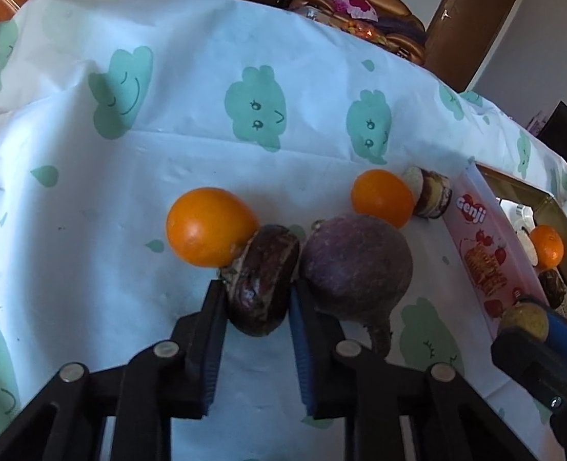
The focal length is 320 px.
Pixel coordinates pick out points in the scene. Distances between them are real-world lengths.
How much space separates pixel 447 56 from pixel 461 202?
177.17 inches

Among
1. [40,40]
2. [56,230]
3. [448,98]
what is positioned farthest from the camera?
[448,98]

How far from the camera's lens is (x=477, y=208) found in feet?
0.65

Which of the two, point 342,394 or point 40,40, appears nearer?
point 342,394

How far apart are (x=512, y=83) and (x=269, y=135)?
3.87 m

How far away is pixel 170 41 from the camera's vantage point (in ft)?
0.54

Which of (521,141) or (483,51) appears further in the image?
(483,51)

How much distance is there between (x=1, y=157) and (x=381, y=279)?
19.4cm

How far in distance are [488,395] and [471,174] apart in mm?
154

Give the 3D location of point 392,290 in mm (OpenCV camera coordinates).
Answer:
(41, 23, 111)

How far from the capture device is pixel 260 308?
104mm

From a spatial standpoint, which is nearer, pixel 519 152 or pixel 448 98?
pixel 448 98

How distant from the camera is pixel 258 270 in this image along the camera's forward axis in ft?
0.35

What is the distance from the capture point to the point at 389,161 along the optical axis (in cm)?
24.1

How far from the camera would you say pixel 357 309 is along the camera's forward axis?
11.1cm

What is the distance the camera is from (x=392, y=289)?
11.1cm

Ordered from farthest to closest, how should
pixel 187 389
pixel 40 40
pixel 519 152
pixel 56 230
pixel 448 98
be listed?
pixel 519 152 → pixel 448 98 → pixel 40 40 → pixel 56 230 → pixel 187 389

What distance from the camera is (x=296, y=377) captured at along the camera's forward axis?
11.9cm

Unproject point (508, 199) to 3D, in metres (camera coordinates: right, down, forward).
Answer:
(0.238, -0.028, 0.267)

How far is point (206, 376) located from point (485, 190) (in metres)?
0.21

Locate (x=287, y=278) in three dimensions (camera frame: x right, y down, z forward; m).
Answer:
(0.002, 0.017, 0.111)

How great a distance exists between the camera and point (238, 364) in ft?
0.38

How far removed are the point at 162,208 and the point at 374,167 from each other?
0.514 feet
